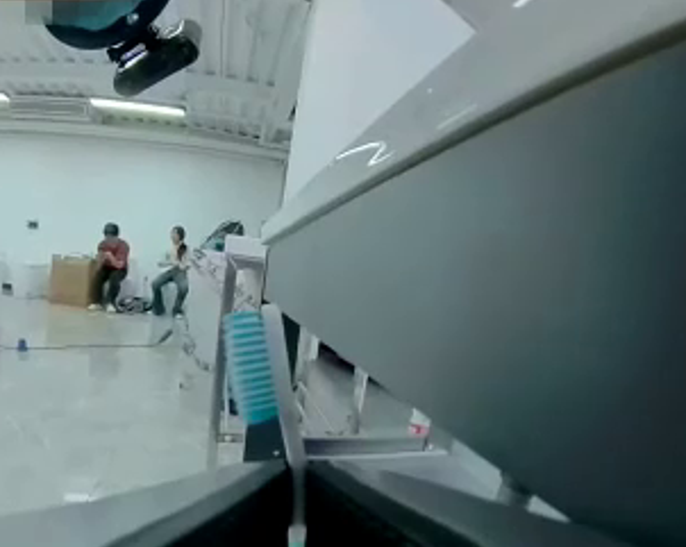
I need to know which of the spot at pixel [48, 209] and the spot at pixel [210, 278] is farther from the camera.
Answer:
spot at pixel [48, 209]
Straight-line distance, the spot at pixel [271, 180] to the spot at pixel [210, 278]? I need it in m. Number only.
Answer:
3.55
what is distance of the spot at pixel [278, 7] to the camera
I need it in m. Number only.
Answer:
2.50
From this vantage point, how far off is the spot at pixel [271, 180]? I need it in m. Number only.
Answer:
5.03
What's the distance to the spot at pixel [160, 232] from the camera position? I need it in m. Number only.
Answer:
4.53
